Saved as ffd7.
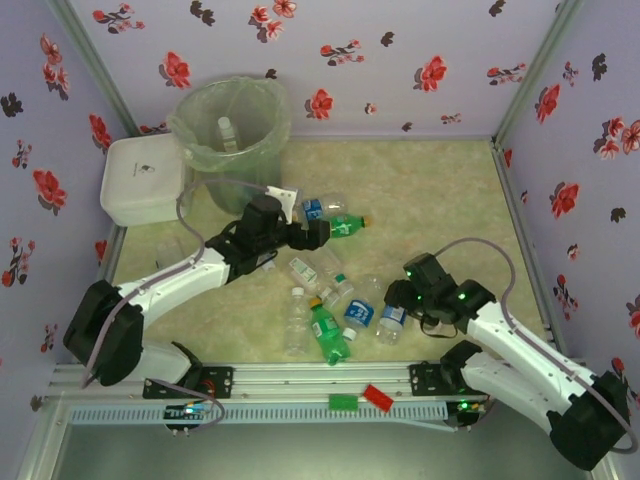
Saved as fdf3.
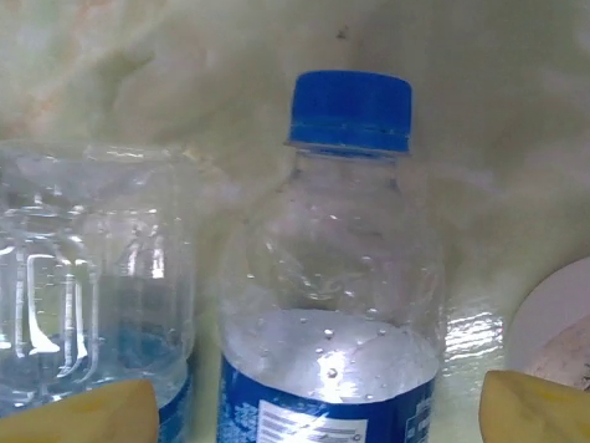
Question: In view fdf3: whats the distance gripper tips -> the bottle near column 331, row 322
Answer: 2.0 centimetres

